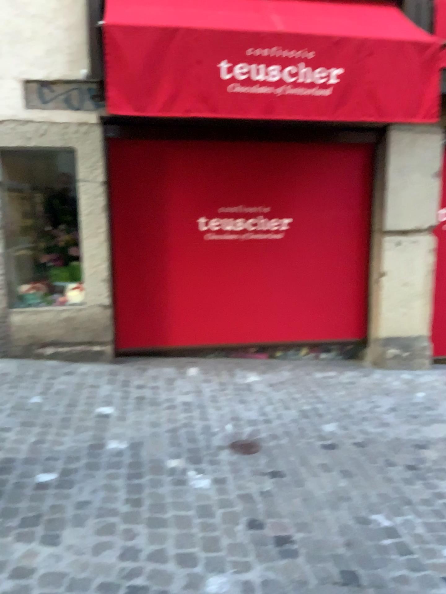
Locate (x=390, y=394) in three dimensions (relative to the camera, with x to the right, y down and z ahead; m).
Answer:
(1.35, 0.84, 4.01)

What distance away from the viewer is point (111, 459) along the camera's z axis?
8.71 feet

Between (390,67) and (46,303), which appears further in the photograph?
(46,303)

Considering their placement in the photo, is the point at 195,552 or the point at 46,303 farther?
the point at 46,303

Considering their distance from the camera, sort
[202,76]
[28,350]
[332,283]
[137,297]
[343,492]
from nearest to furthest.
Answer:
[343,492]
[202,76]
[28,350]
[137,297]
[332,283]

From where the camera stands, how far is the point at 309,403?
3.71 metres

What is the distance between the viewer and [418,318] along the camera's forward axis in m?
4.63

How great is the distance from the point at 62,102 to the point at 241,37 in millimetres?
1461

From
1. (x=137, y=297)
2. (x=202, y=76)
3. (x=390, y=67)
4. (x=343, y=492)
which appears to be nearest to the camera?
(x=343, y=492)

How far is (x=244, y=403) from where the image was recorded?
362 cm

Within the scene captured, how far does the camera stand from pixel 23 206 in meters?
4.49

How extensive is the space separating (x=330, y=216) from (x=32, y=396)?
2944 millimetres

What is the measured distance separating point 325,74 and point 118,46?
139 centimetres

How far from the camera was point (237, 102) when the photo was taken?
335 cm

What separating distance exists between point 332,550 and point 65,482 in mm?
1271

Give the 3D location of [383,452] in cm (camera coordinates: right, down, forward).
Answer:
(97, 98, 301)

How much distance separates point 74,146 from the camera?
3904 mm

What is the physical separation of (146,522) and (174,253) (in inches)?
102

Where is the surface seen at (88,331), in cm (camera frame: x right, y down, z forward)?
(-112, 35, 417)

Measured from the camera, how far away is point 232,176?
14.4 feet

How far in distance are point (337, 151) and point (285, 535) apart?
3.39 metres

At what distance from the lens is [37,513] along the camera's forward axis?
85.7 inches

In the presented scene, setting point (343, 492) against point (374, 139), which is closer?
point (343, 492)
